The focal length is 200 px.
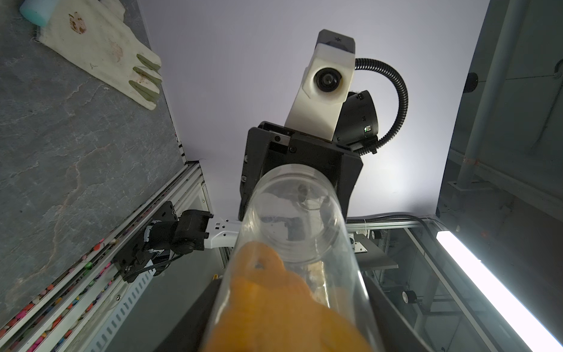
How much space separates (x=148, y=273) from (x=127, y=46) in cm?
47.6

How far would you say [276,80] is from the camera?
624 millimetres

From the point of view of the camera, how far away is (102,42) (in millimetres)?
385

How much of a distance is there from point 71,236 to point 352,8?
76.8cm

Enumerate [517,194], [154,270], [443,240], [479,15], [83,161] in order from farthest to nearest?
[517,194], [443,240], [479,15], [154,270], [83,161]

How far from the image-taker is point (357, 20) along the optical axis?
554mm

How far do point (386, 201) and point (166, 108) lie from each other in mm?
821

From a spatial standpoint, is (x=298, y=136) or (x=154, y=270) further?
(x=154, y=270)

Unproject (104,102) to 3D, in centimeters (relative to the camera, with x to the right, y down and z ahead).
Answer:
(-33.8, -13.2, 39.1)

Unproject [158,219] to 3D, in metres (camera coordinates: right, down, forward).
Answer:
(-0.306, 0.101, 0.513)

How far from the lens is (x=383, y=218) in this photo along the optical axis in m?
0.81

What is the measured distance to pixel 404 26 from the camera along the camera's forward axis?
21.96 inches

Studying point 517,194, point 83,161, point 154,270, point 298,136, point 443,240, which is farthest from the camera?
point 517,194

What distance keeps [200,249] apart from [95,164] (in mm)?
251

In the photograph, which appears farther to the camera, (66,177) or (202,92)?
(202,92)

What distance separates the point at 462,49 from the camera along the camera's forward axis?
0.58 meters

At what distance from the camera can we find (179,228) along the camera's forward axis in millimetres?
446

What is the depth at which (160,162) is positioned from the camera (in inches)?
21.53

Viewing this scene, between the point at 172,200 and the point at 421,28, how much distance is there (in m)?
0.84

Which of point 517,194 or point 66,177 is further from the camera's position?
point 517,194

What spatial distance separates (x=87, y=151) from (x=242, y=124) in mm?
404

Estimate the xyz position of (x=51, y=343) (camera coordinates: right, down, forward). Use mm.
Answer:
(-326, 223, 296)

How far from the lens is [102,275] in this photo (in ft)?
1.23
